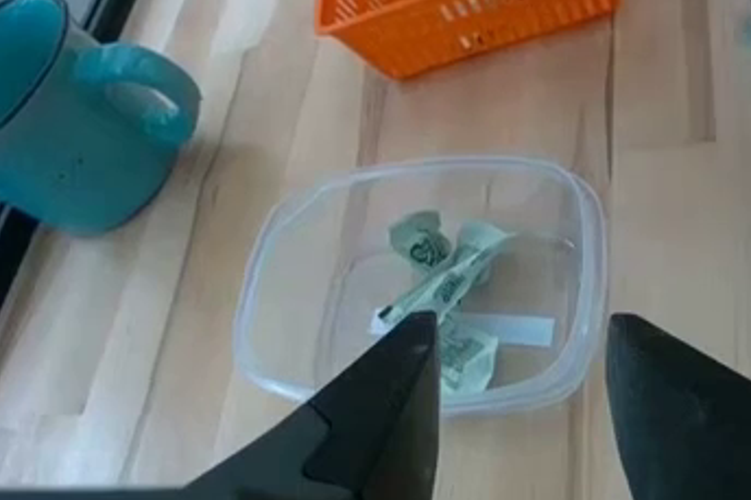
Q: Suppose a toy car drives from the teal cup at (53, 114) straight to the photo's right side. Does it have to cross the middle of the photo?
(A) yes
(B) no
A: (A)
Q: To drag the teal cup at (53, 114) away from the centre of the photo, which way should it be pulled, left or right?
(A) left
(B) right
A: (A)
